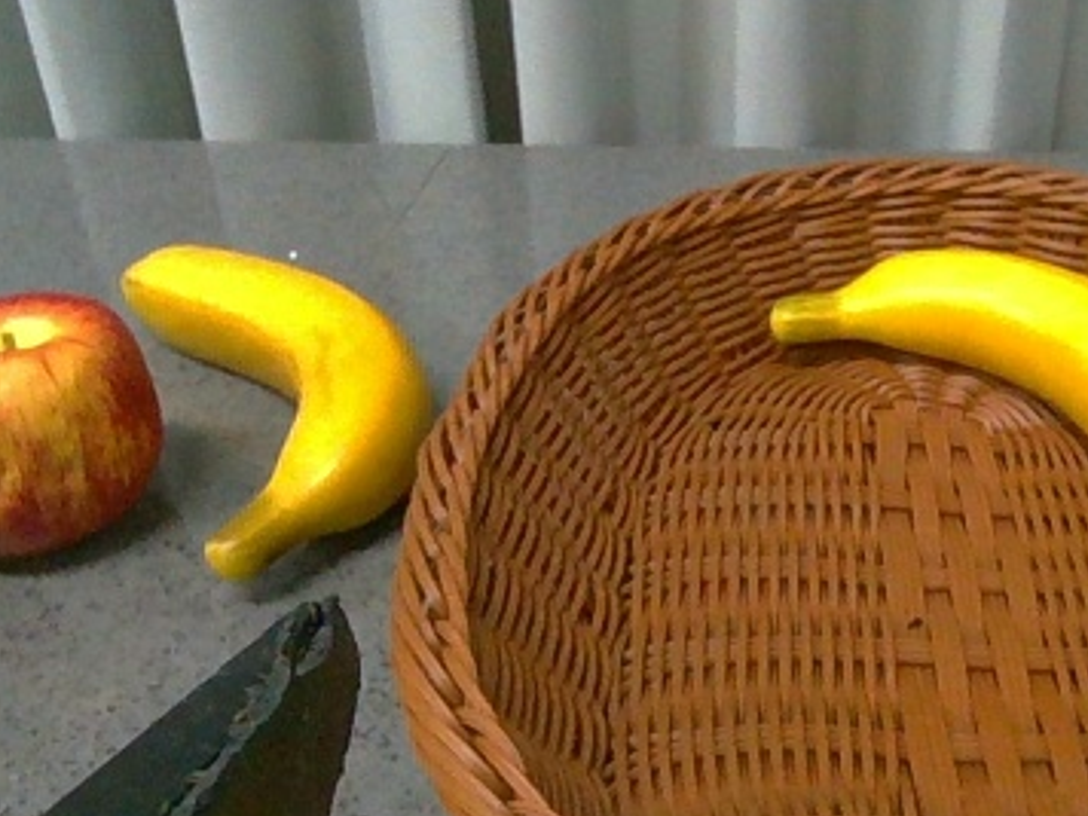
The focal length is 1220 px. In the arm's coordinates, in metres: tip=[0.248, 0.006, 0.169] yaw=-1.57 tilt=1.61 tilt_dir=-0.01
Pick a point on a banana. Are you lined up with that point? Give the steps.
Banana: pixel (276, 322)
Where the gripper would land if lowered vertically: below the picture
Error right in the picture: about -0.152 m
Error up in the picture: about 0.276 m
Picture right, in the arm's axes = (cos(yaw), sin(yaw)) = (cos(-1.57), sin(-1.57)) = (0.001, -1.000)
Picture up, in the arm's axes = (-sin(yaw), cos(yaw)) = (1.000, 0.001)
Move = error right * picture right + error up * picture up = -0.152 * (0.001, -1.000) + 0.276 * (1.000, 0.001) = (0.276, 0.152) m
Goal = tip + move = (0.248, 0.006) + (0.276, 0.152) = (0.524, 0.158) m
Length of the move = sqrt(0.276^2 + 0.152^2) = 0.315 m
Lined up (within 0.02 m)? 0.315 >= 0.02, so no
